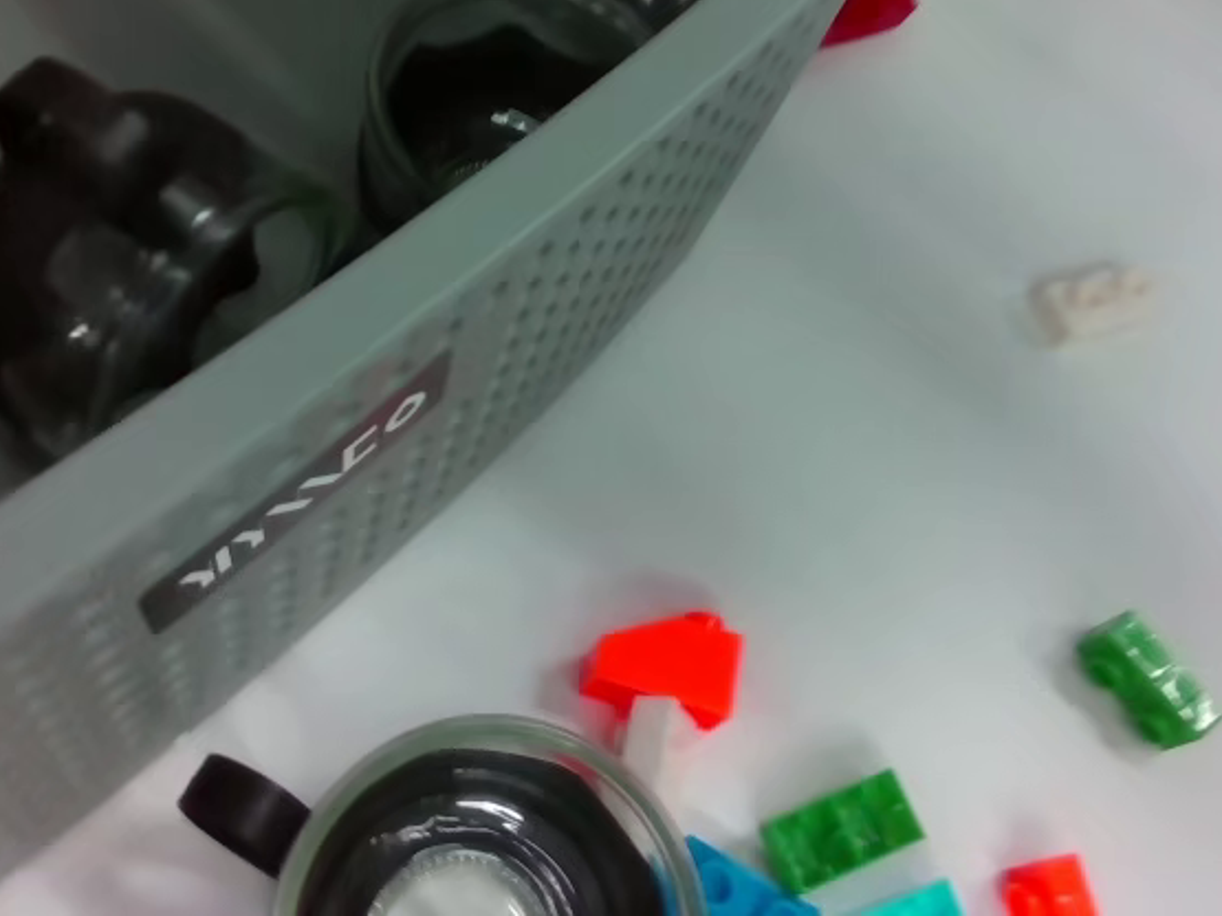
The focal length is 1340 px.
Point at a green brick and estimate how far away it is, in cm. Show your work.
Location: (855, 826)
Edge pixels: (769, 864), (907, 803)
Span in pixels = √((907 − 769)² + (864 − 803)²) = 151 px
True span ≈ 3.3 cm
Depth = focal length × true span ÷ span in pixels = 1340 × 3.3 ÷ 151 = 29.3 cm
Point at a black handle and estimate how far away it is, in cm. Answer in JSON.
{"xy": [238, 807], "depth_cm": 24.4}
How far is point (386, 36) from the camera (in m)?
0.301
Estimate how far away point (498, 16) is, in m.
0.325
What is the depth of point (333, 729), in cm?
28.5
